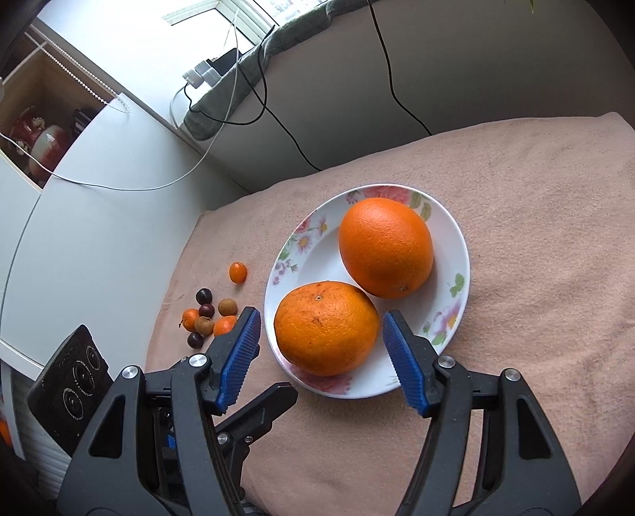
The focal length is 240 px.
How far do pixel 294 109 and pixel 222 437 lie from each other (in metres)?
0.46

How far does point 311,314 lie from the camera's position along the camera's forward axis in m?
0.14

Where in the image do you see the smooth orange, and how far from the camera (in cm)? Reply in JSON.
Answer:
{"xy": [386, 247], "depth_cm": 14.1}

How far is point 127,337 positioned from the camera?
1.213 ft

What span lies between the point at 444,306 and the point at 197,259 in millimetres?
455

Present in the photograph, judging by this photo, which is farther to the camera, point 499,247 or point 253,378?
point 253,378

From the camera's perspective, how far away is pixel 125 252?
1.287 ft

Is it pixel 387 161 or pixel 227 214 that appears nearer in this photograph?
pixel 387 161

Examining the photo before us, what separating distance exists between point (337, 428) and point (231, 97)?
20.73 inches

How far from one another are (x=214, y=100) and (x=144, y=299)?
0.44 metres

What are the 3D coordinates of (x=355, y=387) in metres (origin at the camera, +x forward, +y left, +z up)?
(0.142, -0.024, -0.091)

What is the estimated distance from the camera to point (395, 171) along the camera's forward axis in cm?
24.9

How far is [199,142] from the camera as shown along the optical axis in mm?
515

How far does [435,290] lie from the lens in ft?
0.50

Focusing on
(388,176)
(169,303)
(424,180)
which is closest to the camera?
(424,180)

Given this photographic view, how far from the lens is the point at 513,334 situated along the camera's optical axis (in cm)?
11.7

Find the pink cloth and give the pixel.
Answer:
[536,199]

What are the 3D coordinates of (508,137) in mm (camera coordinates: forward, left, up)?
(175, -196, 117)

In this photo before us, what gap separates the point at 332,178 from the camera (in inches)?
12.19

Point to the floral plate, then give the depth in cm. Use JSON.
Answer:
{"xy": [457, 238], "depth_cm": 14.6}
